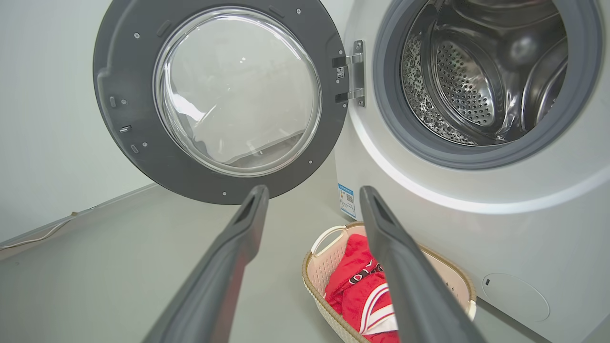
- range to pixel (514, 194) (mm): 388
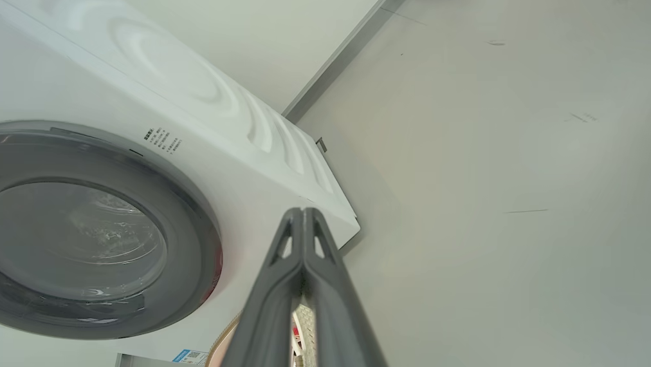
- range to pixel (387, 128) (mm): 879
